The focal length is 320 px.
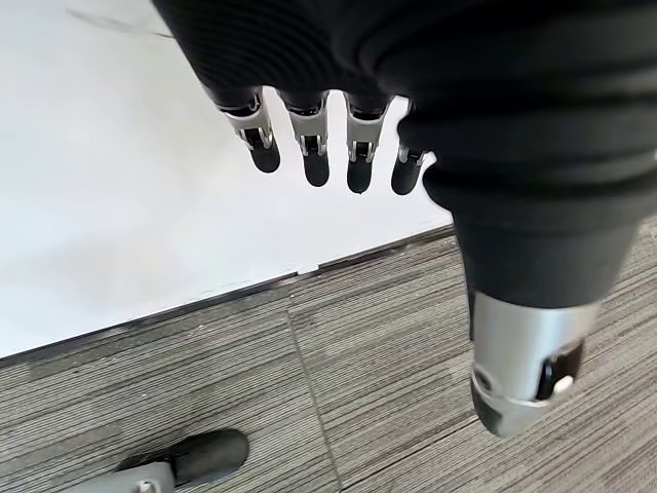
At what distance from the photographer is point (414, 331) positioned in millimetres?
543

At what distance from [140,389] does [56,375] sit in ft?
0.357

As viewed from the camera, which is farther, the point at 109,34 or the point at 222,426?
the point at 222,426

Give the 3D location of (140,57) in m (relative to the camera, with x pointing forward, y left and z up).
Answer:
(0.118, 0.071, 0.076)

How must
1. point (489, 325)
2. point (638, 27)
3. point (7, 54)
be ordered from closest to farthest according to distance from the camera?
point (638, 27) → point (489, 325) → point (7, 54)

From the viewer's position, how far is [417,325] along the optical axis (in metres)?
0.546

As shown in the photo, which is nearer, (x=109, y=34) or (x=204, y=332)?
(x=109, y=34)

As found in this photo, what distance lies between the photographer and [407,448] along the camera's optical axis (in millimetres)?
494

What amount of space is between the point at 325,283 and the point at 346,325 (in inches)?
2.96

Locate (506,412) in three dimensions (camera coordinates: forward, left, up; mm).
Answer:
(75, -40, -34)

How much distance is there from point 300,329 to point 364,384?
134mm

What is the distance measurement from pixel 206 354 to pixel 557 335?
491 mm

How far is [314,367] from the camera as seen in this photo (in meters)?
0.499

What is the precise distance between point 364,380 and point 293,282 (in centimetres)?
19.3

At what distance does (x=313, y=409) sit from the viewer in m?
0.483

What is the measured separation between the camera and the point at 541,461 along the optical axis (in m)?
0.532

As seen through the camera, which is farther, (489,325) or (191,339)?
(191,339)

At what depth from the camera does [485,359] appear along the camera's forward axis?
0.240ft

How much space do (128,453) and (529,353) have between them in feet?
1.768

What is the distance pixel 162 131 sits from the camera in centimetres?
15.3

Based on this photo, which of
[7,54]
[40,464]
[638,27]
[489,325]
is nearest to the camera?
[638,27]

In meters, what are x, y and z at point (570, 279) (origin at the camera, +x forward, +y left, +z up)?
(0.055, -0.040, -0.002)

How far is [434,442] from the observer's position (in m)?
0.504
